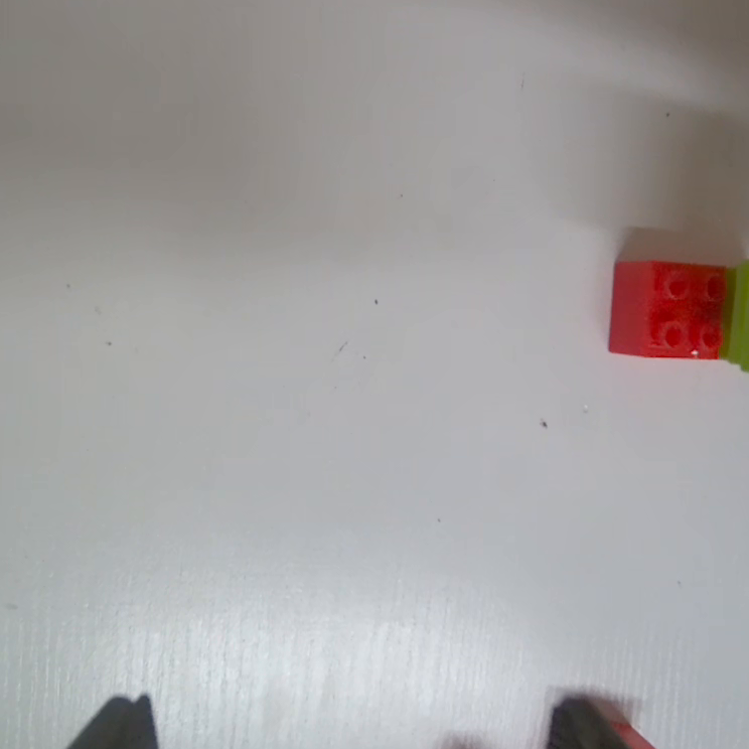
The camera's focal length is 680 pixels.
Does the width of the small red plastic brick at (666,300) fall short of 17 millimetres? nope
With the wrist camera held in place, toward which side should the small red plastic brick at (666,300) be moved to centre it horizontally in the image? left
